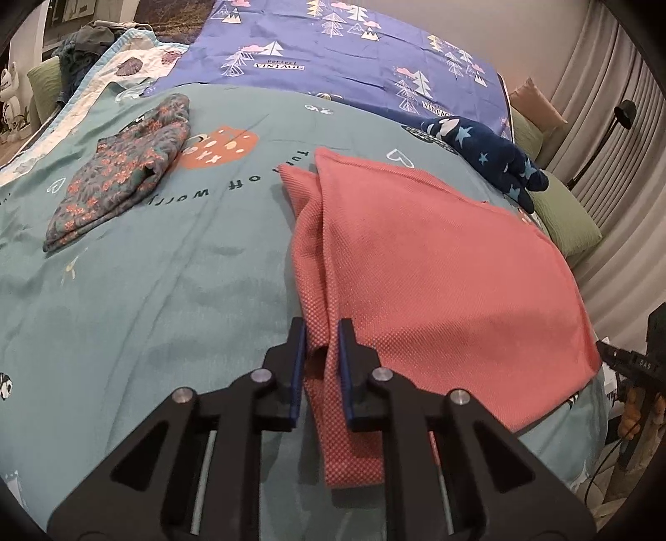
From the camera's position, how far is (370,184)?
0.687ft

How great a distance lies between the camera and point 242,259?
0.483 feet

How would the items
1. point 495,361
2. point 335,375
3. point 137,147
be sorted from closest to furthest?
point 335,375 < point 495,361 < point 137,147

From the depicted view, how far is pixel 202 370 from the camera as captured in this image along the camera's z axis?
4.09 inches

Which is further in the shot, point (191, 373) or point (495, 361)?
point (495, 361)

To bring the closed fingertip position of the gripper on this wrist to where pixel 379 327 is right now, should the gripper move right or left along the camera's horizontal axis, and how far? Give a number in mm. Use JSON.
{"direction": "right", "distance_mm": 28}

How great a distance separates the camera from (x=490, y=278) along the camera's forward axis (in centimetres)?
17.1

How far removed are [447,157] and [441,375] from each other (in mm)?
407

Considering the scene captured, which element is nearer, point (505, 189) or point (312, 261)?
point (312, 261)

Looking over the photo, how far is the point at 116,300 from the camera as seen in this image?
0.398 ft

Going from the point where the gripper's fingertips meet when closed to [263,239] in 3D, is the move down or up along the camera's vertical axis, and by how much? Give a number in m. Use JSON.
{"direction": "up", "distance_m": 0.050}

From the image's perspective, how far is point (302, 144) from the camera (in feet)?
0.858

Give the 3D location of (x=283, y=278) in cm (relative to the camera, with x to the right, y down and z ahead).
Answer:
(-2.2, 0.8, 14.4)

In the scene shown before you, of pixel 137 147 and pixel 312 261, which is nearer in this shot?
pixel 312 261

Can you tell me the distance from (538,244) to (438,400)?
13.18 inches

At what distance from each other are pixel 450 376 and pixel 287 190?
0.565 feet

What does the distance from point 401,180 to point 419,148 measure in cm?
19.2

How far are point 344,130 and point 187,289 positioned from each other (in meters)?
0.289

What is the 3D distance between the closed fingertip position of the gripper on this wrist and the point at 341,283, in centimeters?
2.7

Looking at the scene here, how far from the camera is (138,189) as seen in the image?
0.190 meters

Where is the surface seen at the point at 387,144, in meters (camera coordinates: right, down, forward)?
(0.092, -0.170, 0.330)

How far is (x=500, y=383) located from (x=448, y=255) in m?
0.098

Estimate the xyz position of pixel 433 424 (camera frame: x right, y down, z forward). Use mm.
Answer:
(35, 50, 63)

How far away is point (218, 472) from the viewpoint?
0.132 feet

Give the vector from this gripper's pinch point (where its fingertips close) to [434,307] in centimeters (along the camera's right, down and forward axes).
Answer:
(6.5, -1.0, 0.7)

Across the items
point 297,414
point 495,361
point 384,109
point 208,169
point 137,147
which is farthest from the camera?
point 384,109

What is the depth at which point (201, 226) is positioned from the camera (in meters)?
0.162
